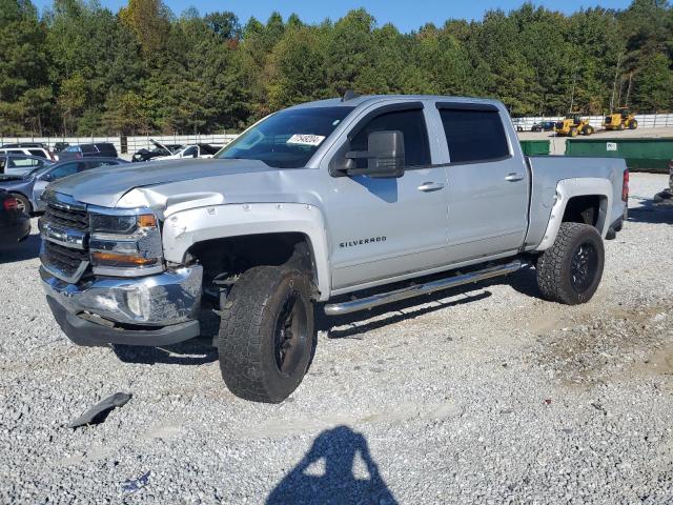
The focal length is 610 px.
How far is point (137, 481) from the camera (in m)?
3.144
